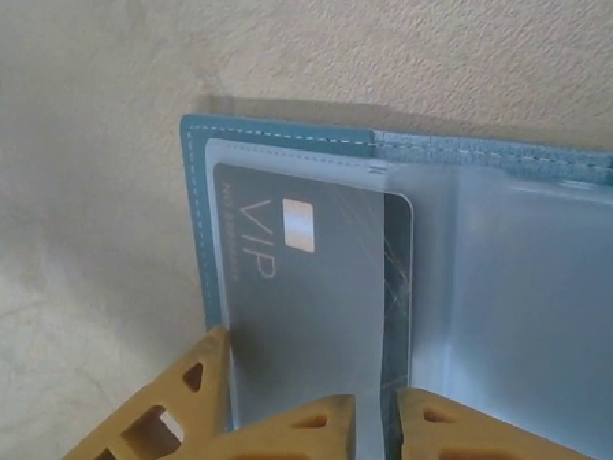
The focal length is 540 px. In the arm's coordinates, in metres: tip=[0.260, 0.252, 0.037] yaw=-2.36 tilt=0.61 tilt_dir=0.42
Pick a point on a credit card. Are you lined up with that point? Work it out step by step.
Credit card: at (308, 266)
Going straight down, the gripper lands at: (430, 367)
Offset right in the picture ≈ -0.030 m
Offset up in the picture ≈ 0.017 m
Picture right, in the arm's axes = (cos(yaw), sin(yaw)) = (cos(-2.36), sin(-2.36)) = (-0.710, -0.704)
Picture up, in the arm's axes = (-sin(yaw), cos(yaw)) = (0.704, -0.710)
Move = offset right · picture right + offset up · picture up = -0.030 · (-0.710, -0.704) + 0.017 · (0.704, -0.710) = (0.033, 0.009) m
Target = tip + move = (0.260, 0.252) + (0.033, 0.009) = (0.293, 0.261) m
Distance to move = √(0.033² + 0.009²) = 0.034 m
Lined up (within 0.02 m)? 0.034 ≥ 0.02, so no
